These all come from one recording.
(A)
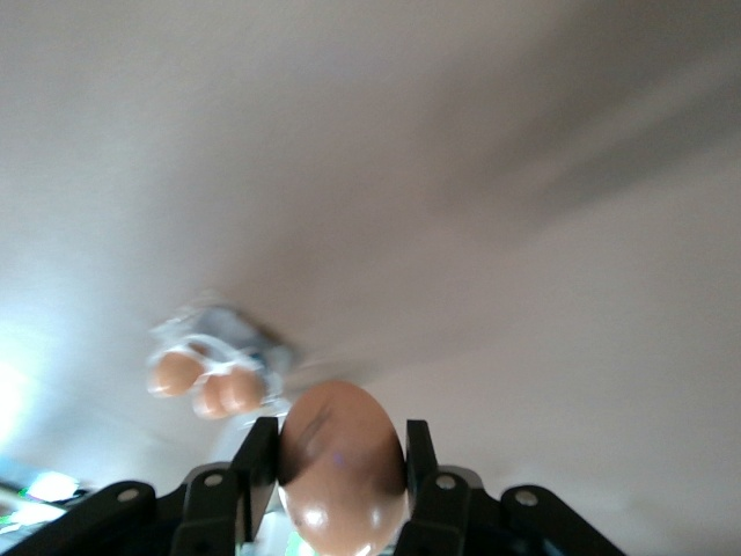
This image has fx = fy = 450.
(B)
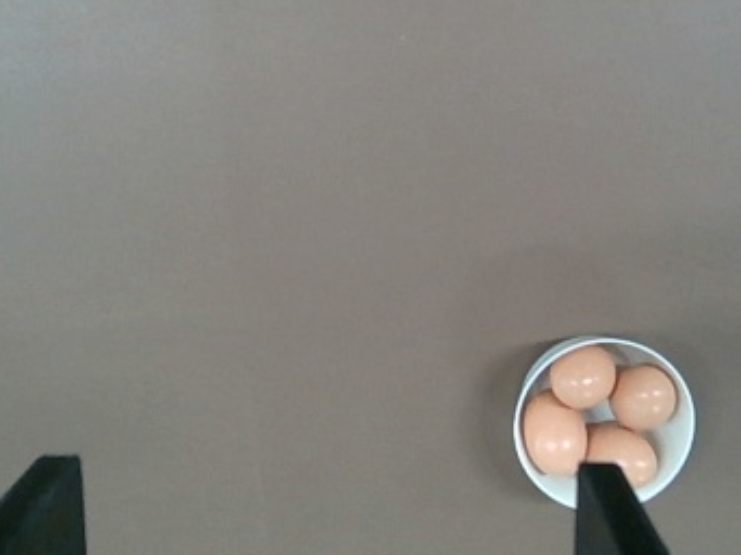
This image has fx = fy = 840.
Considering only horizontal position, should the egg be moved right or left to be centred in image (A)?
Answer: Right
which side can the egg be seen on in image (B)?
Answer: Right
